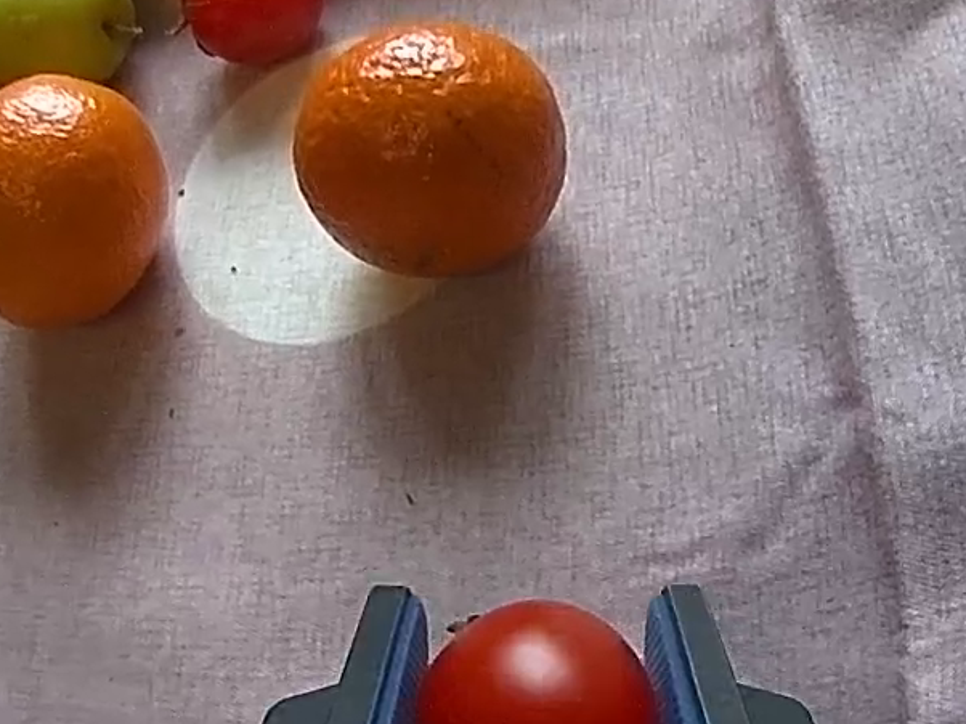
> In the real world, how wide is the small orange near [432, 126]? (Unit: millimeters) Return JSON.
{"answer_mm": 41}
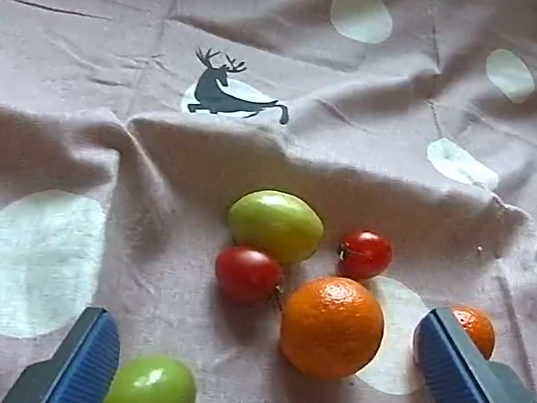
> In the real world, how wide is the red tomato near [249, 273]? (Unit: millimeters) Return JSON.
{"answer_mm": 31}
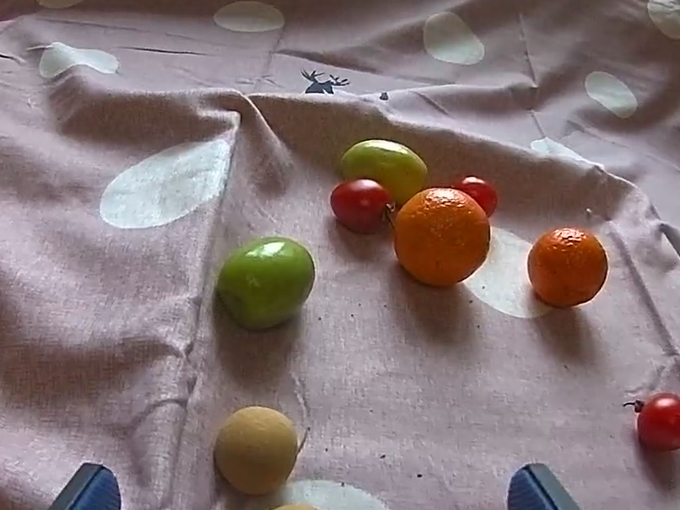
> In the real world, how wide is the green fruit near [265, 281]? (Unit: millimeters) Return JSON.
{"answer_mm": 40}
